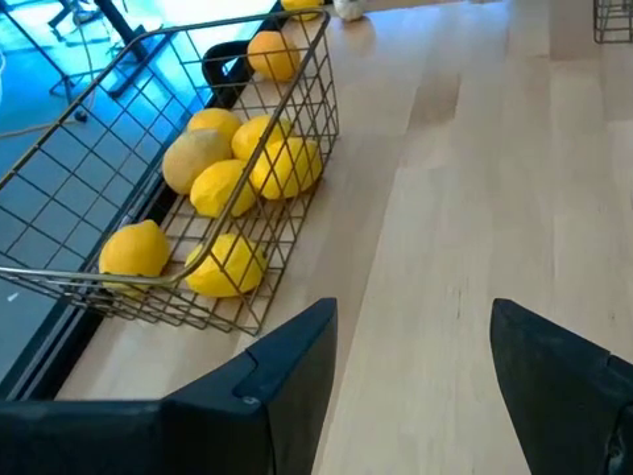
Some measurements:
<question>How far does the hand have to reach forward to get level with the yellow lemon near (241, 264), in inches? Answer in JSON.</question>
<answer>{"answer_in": 8.5}</answer>
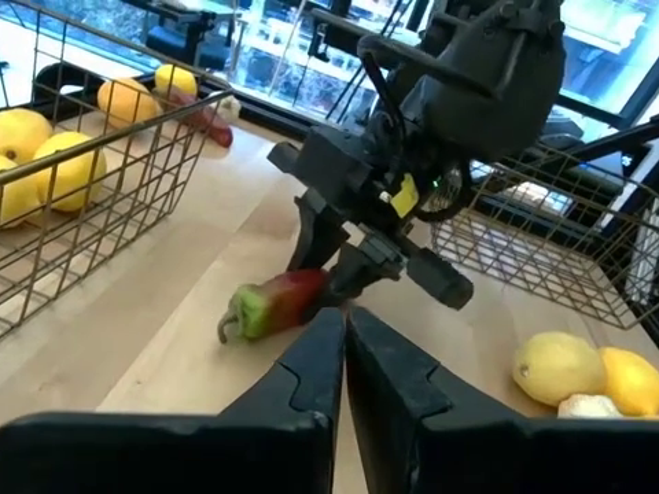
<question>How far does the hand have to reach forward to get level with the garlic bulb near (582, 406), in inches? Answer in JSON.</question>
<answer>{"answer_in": 6.0}</answer>
